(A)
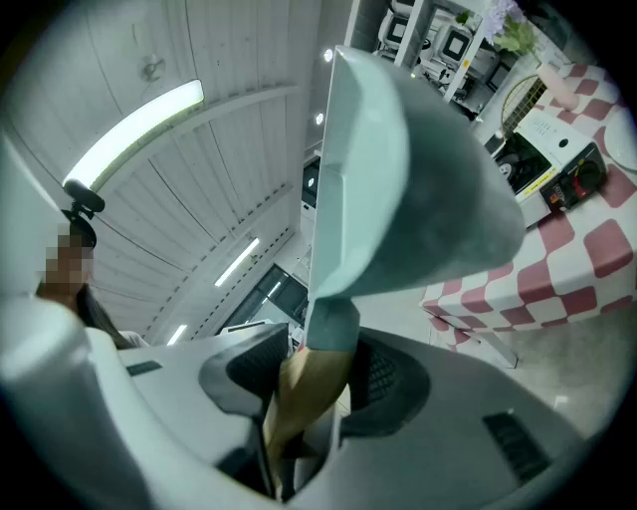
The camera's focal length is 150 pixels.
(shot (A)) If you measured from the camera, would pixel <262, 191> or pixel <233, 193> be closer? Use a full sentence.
Of pixel <233, 193> and pixel <262, 191>, the one nearer the lens is pixel <233, 193>.

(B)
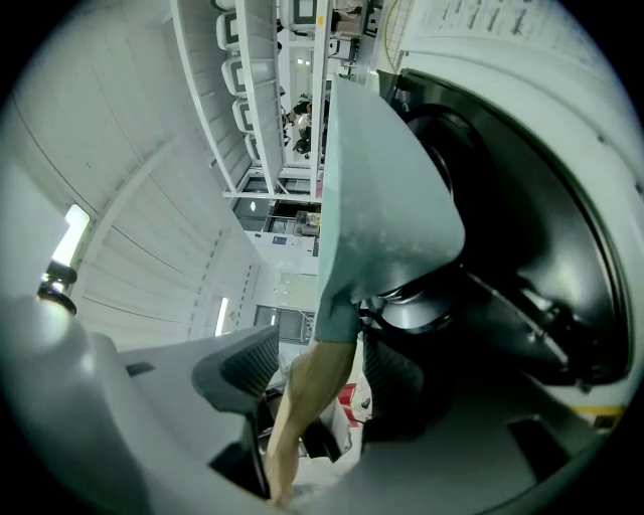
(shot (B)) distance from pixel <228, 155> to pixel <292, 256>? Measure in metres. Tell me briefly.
The distance from pixel <228, 155> to pixel <292, 256> is 3.37 metres.

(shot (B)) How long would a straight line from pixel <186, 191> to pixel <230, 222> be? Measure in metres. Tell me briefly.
The straight-line distance between pixel <186, 191> and pixel <230, 222> is 1.17 metres.

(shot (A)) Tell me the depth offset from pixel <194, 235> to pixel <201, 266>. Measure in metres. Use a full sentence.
How much farther pixel <201, 266> is than pixel <194, 235> from the camera: 0.39 metres.

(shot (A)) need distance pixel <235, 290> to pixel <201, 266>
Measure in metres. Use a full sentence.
In the real scene, pixel <235, 290> and pixel <201, 266> are separated by 1.84 metres, point to point.

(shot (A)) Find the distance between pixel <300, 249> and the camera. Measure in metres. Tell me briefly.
The camera is separated from pixel <300, 249> by 4.43 metres.

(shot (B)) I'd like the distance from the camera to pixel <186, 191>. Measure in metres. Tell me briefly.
The picture puts pixel <186, 191> at a depth of 1.62 metres.

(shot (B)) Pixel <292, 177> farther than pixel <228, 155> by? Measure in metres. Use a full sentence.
Compared with pixel <228, 155>, pixel <292, 177> is farther from the lens by 4.08 metres.

